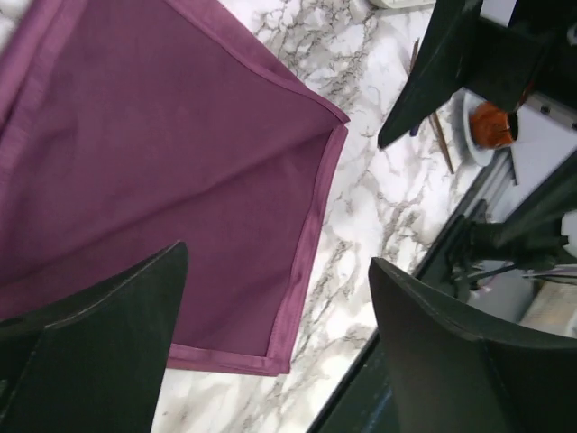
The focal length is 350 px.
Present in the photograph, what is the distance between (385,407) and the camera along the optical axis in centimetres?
40.2

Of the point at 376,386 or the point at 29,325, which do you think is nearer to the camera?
the point at 29,325

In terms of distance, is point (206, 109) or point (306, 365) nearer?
point (206, 109)

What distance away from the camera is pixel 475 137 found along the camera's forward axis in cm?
57.9

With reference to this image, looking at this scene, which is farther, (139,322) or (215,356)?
(215,356)

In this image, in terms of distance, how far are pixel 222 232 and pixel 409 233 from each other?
0.940ft

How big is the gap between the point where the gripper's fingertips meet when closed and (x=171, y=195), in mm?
111

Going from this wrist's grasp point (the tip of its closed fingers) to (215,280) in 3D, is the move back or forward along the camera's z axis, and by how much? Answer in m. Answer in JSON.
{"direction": "forward", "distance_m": 0.100}

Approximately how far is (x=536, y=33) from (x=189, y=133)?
216 mm

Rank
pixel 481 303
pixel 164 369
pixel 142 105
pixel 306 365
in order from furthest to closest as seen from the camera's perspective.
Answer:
1. pixel 481 303
2. pixel 306 365
3. pixel 142 105
4. pixel 164 369

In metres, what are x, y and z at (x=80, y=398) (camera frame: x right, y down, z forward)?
(-0.046, 0.038, 0.076)

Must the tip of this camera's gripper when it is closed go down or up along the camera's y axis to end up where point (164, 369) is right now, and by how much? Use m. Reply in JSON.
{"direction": "down", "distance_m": 0.034}

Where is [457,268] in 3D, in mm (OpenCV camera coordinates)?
(260, 74, 547)

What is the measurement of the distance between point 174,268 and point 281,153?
0.18 meters

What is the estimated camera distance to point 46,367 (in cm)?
6.5

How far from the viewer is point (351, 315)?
0.36 metres

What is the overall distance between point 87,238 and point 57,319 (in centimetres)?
12.5

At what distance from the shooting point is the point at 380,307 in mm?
131

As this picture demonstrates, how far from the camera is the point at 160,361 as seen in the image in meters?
0.12

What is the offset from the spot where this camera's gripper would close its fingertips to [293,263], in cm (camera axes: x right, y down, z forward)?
(0.9, 1.8, 15.4)

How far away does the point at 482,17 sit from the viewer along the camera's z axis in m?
0.21

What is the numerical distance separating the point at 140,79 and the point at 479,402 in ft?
0.76

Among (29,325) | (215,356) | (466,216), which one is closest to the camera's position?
(29,325)

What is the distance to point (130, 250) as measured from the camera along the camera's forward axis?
0.684ft

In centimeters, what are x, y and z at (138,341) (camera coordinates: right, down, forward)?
(-4.5, 3.6, 10.3)

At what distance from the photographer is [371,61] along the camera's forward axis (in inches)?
15.76

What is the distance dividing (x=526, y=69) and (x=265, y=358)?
0.871ft
